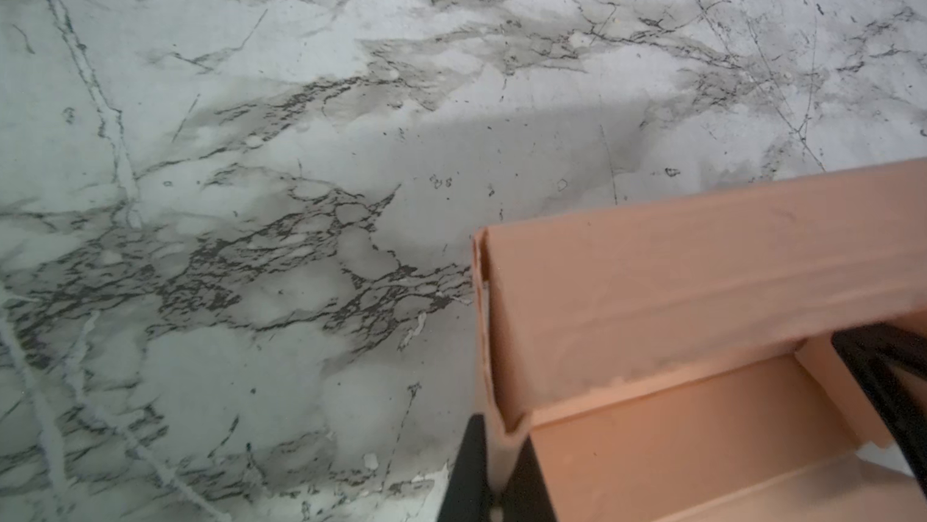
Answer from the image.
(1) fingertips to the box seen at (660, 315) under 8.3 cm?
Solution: Yes
